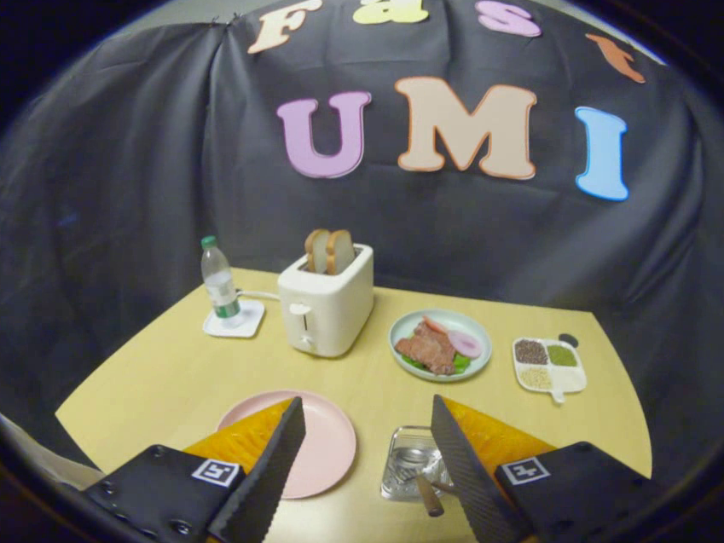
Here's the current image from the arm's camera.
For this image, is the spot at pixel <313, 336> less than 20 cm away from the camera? Nope.
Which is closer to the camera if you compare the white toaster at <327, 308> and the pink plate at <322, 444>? The pink plate.
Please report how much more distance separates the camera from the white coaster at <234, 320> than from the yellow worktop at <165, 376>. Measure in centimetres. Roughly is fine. 16 cm.
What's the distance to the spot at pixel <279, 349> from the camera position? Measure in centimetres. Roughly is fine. 52 cm.
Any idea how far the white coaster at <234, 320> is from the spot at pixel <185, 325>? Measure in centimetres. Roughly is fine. 15 cm.
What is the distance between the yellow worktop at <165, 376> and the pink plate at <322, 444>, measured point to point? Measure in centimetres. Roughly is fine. 36 cm.
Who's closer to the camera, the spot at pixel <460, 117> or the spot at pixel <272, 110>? The spot at pixel <460, 117>.
